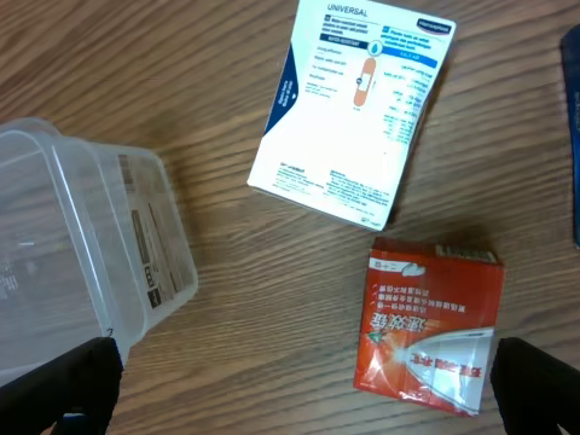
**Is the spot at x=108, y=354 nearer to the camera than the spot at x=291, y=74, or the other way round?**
spot at x=108, y=354

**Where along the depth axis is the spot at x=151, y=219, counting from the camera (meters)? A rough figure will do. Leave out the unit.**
0.24

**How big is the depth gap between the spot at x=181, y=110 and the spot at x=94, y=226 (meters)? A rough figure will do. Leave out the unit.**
0.08

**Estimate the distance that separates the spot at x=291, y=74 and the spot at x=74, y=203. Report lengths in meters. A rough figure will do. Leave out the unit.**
0.13

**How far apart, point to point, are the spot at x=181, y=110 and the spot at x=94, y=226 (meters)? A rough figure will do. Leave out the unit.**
0.11

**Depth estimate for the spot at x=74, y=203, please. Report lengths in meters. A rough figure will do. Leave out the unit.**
0.19

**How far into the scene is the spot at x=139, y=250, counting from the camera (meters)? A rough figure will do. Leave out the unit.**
0.22

